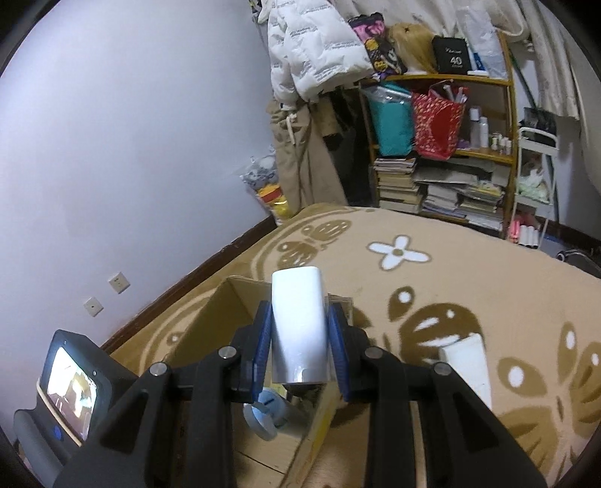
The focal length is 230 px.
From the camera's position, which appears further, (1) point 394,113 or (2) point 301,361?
(1) point 394,113

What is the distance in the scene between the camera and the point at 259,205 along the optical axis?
4.301 feet

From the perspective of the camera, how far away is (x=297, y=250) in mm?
465

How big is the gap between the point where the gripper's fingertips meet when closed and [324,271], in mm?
253

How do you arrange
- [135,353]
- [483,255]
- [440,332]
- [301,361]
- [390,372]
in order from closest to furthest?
[390,372], [301,361], [440,332], [483,255], [135,353]

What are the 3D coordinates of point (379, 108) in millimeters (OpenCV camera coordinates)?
(321, -563, 763)

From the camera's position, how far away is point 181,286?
3.583 feet

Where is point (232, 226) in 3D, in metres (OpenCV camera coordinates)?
(-0.366, -0.124, 1.238)

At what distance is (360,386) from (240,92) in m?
1.347

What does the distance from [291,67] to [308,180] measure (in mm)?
575

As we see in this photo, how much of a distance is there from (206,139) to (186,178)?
8.60 inches

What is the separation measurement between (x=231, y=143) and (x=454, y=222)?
1171mm

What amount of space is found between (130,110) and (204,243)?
79.5cm

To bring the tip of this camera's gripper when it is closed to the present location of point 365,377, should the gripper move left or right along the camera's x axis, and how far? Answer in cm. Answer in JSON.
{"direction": "right", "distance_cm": 2.1}

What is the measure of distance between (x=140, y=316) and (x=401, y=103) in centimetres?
153.2

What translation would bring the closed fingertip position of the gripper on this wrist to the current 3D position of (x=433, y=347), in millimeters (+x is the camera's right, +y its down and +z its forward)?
(157, 79, 91)

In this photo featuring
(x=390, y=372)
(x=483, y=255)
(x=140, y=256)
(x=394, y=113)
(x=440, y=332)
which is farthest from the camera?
(x=140, y=256)

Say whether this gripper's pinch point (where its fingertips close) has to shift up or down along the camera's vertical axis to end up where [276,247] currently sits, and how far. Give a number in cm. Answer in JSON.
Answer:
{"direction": "up", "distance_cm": 4.1}

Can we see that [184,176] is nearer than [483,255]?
No

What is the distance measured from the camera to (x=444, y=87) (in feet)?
1.784

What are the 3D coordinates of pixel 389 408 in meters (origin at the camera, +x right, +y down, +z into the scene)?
(0.025, 0.044, 0.049)

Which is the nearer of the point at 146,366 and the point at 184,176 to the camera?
the point at 146,366

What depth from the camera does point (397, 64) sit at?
680 mm

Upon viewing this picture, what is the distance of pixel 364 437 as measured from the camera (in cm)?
16.9

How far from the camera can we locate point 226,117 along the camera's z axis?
1.019m

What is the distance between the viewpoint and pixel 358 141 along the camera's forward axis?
105.0cm

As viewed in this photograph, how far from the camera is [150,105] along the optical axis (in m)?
0.749
